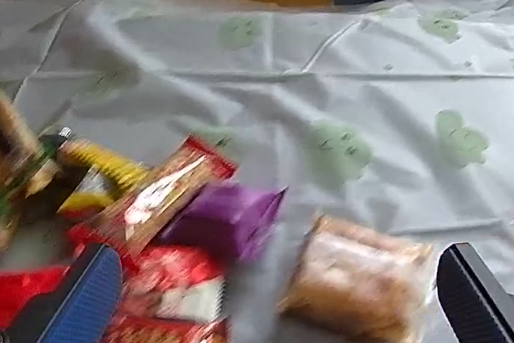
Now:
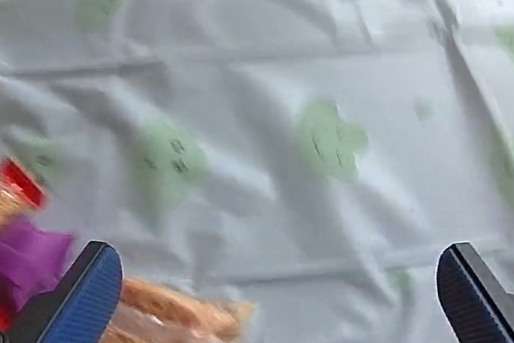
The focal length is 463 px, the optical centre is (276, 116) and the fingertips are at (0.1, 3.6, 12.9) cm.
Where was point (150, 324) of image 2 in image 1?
[363, 257]
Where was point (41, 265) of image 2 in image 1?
[255, 217]
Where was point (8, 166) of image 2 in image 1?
[193, 144]
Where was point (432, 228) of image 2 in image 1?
out of view
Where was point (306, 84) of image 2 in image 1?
[434, 99]
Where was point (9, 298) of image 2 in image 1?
[222, 245]
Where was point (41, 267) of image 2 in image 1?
[254, 219]
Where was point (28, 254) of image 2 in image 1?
[239, 208]
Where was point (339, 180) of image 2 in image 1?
[472, 166]
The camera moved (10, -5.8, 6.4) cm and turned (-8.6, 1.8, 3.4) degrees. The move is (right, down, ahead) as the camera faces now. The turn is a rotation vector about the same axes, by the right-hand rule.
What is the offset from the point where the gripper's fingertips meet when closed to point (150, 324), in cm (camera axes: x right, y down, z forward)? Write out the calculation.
Same point in image 1: (363, 257)
Lens distortion: too large to triangulate
Estimated depth: about 18.9 cm
Right of the camera: about -5.7 cm
Down from the camera: about 9.4 cm
From the fingertips = (right, down, depth) - fingertips = (-5.7, 9.4, 18.9) - (0.1, 3.6, 12.9) = (-5.8, 5.8, 6.0) cm
Between the fingers? no
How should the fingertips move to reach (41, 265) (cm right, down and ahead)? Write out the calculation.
Same point in image 1: (255, 217)
Lens distortion: too large to triangulate
Estimated depth: about 20.1 cm
Right of the camera: about -11.7 cm
Down from the camera: about 7.4 cm
From the fingertips = (right, down, depth) - fingertips = (-11.7, 7.4, 20.1) - (0.1, 3.6, 12.9) = (-11.8, 3.8, 7.2) cm
Between the fingers? no
